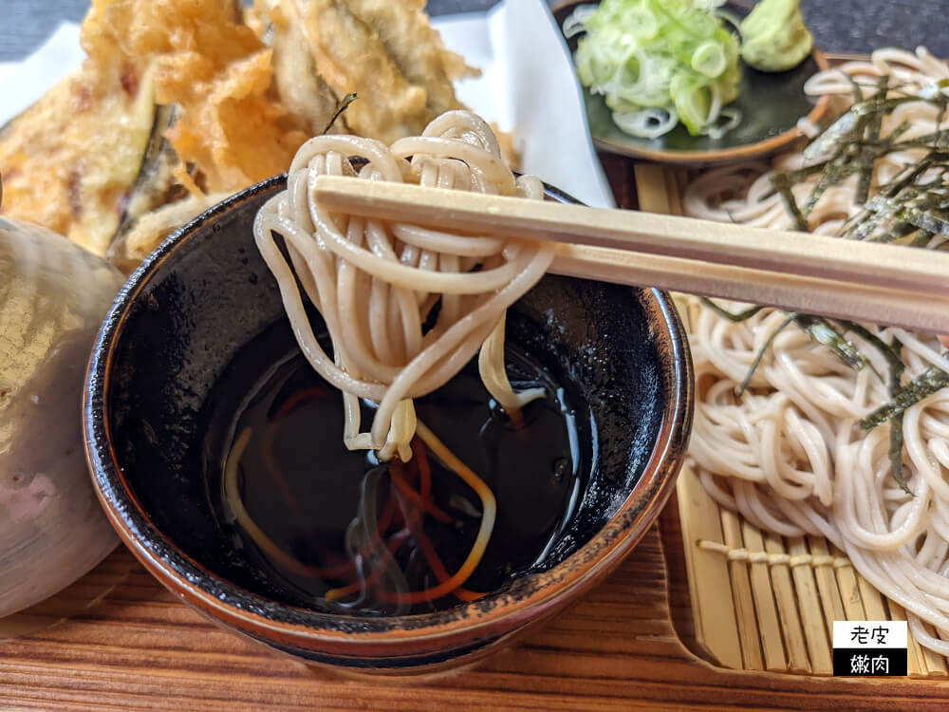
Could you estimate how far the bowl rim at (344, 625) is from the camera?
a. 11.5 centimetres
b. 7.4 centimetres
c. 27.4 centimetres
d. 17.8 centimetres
a
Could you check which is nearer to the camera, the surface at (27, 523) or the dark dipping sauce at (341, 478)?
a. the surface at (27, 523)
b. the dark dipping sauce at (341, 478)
a
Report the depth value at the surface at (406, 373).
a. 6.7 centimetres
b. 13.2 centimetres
b
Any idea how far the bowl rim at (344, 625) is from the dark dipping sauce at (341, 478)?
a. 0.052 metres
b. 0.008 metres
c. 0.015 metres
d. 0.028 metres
a
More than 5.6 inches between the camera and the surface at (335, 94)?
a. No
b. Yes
b
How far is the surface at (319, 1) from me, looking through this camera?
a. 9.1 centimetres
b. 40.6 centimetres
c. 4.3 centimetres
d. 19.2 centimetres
d
